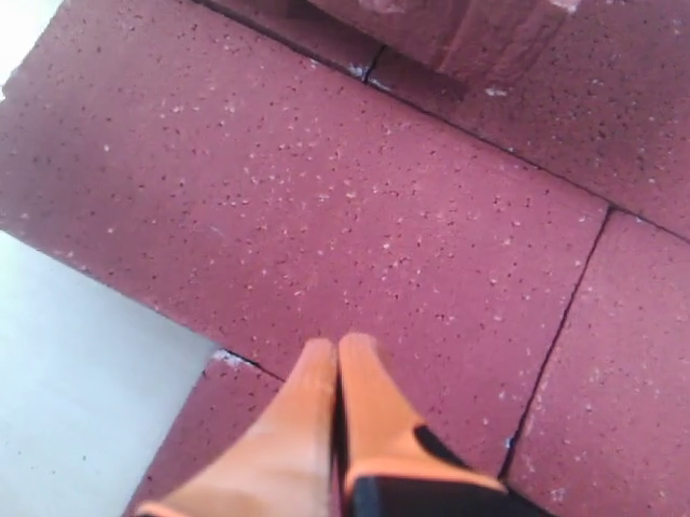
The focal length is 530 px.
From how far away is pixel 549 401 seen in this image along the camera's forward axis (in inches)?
7.85

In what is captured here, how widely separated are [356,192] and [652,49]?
5.58 inches

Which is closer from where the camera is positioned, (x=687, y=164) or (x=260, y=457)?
(x=260, y=457)

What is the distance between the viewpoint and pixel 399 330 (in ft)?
0.65

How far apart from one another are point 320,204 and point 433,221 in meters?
0.04

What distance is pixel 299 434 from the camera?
0.08 m

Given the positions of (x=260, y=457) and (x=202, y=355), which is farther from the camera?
(x=202, y=355)

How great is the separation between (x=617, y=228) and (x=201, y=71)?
0.18 metres

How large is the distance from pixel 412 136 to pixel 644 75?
0.336ft

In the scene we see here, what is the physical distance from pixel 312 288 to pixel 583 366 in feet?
0.35

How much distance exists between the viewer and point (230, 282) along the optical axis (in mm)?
199

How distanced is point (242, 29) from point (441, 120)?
0.296 ft

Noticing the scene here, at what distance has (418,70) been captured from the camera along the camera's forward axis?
221mm

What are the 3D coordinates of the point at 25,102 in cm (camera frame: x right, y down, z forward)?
(-12.4, -5.2, 21.0)

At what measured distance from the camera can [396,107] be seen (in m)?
0.22

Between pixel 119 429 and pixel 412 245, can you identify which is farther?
pixel 119 429

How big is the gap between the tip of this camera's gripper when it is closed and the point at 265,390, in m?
0.08

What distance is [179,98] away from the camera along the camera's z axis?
0.21 metres

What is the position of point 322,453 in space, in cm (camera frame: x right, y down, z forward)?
(-0.3, 3.0, 7.2)

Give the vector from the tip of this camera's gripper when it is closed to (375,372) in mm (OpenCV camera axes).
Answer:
(6, -7, -23)

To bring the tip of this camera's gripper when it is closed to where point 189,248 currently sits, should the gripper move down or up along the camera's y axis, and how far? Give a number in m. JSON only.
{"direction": "up", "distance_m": 0.027}

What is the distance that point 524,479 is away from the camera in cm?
19.4

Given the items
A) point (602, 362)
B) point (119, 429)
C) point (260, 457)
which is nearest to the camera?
point (260, 457)

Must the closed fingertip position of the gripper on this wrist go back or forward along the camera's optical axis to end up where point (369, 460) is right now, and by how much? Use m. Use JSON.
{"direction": "back", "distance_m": 0.049}

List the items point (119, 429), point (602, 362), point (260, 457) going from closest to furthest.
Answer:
point (260, 457) < point (602, 362) < point (119, 429)

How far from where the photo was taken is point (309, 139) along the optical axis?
212 mm

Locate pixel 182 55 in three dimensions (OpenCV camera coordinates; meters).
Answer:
(-0.065, -0.073, 0.217)
